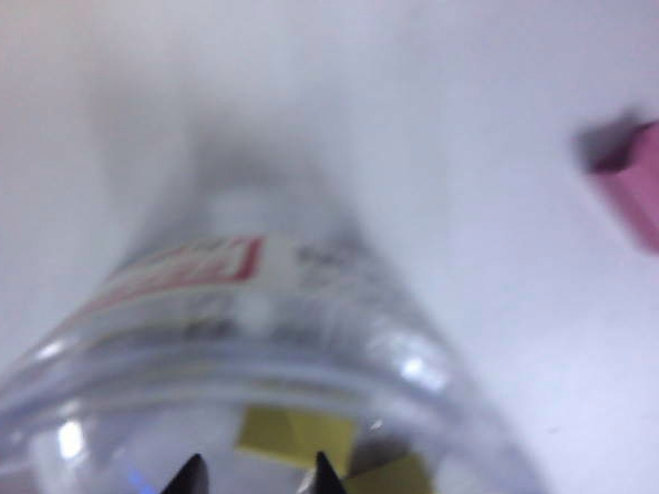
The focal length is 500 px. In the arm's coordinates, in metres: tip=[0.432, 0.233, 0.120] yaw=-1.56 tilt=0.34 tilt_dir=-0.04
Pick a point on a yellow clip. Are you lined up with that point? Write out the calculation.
Yellow clip: at (284, 434)
Spot straight below the gripper: (272, 400)
Gap right in the picture ≈ 0.003 m
Gap up in the picture ≈ -0.007 m
Picture right, in the arm's axes = (cos(yaw), sin(yaw)) = (cos(-1.56), sin(-1.56)) = (0.011, -1.000)
Picture up, in the arm's axes = (-sin(yaw), cos(yaw)) = (1.000, 0.011)
Move = gap right * picture right + gap up * picture up = 0.003 * (0.011, -1.000) + (-0.007) * (1.000, 0.011) = (-0.007, -0.003) m
New position = tip + move = (0.432, 0.233) + (-0.007, -0.003) = (0.425, 0.230) m
Distance to move = sqrt((-0.007)^2 + (-0.003)^2) = 0.008 m
Lined up (within 0.02 m)? 0.008 < 0.02, so yes
